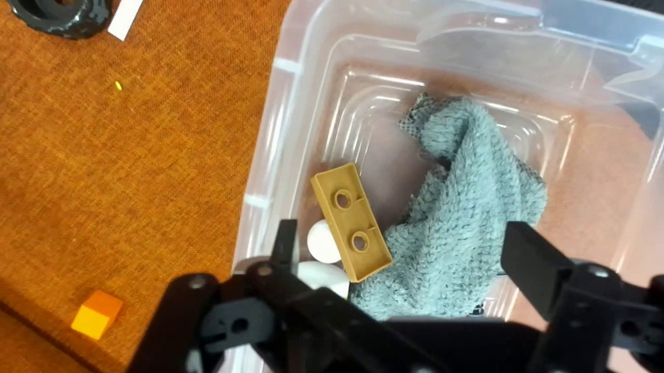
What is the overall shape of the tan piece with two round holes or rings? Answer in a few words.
A long rectangular block
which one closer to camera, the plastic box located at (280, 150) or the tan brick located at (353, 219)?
plastic box
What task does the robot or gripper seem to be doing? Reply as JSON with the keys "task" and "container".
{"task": "picking up items from or placing items into a container", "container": "clear plastic box"}
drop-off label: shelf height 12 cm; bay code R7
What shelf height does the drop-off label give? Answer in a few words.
12 cm
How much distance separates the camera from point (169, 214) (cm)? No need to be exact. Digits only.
34
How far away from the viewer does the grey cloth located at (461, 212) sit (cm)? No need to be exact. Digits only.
28
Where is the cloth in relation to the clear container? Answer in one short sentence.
The cloth is lying inside the clear container.
